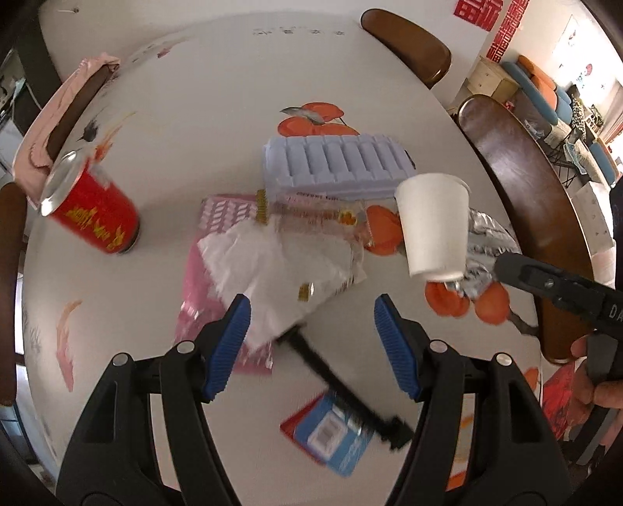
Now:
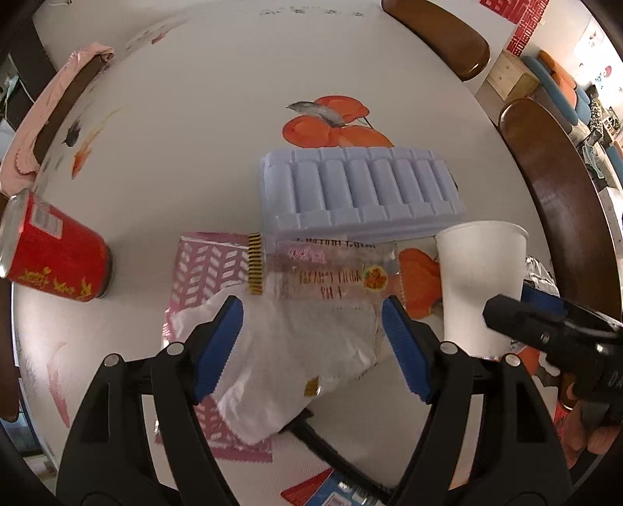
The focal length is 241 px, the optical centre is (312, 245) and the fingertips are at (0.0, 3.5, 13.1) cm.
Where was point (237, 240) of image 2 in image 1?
[247, 198]
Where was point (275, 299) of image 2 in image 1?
[275, 233]
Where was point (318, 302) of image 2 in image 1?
[307, 235]
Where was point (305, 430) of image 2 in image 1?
[301, 342]
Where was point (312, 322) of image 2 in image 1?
[303, 251]
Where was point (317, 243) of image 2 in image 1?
[305, 196]
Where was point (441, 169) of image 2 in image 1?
[397, 149]
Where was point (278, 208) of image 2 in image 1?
[277, 173]
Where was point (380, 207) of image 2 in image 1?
[350, 173]
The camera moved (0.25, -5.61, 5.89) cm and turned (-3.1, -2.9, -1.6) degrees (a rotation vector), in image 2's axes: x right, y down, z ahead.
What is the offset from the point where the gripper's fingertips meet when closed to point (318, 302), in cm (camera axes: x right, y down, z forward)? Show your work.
Same point in image 1: (307, 235)
Lens distortion: small
With the camera's turn undone = (307, 235) rotated by (3.1, 2.9, 1.6) degrees = (320, 222)
Parallax in y = 222 - 302 = -80 px
Pixels from centre = 222 - 245 = -23 px
Depth = (focal length · move down - pixels from centre · move ahead) / parallax = (241 · (-5.61) - (-23) · 5.89) / (-80) = (-1352.01 - (-135.47)) / (-80) = -1216.54 / (-80) = 15.2 cm
Right of the camera = (x - centre x) · depth / focal length = (318 - 312) · 15.2 / 241 = 0.4 cm
Down from the camera = (y - centre y) · depth / focal length = (302 - 245) · 15.2 / 241 = 3.6 cm
From the fingertips = (right, down, depth) - fingertips = (0.4, 3.6, 15.2) - (0.0, 3.5, 13.1) = (0.4, 0.1, 2.1) cm
Is that point where the fingertips would close? no
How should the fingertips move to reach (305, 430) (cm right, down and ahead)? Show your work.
Same point in image 1: (301, 342)
Lens distortion: too large to triangulate
Depth ≈ 12.6 cm
Right of the camera ≈ -0.4 cm
Down from the camera ≈ 12.4 cm
From the fingertips = (right, down, depth) - fingertips = (-0.4, 12.4, 12.6) - (0.0, 3.5, 13.1) = (-0.4, 8.9, -0.5) cm
Is that point where the fingertips would close? no
